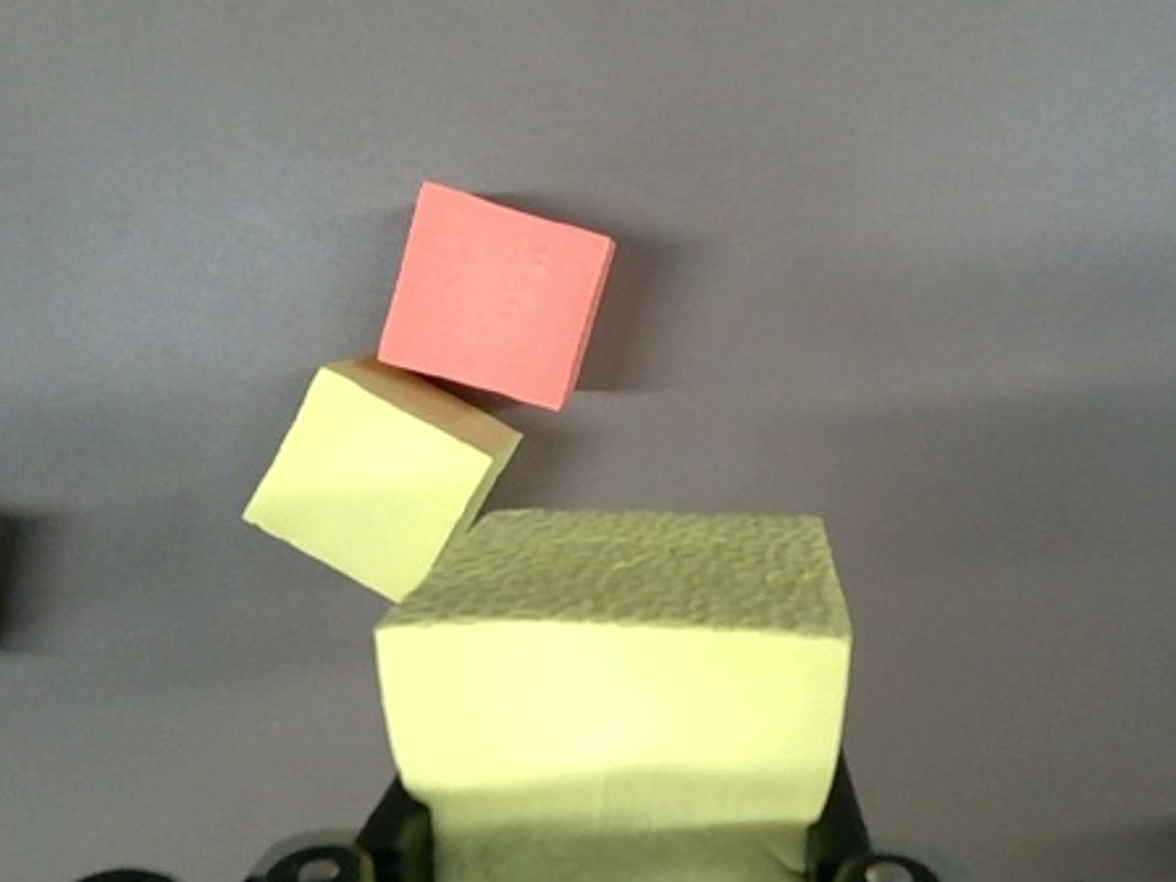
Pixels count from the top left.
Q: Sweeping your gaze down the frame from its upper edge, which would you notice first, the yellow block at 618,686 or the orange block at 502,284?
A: The orange block
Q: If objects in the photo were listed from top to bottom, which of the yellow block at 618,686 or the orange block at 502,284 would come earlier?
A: The orange block
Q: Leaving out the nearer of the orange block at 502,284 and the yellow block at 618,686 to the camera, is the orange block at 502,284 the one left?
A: Yes
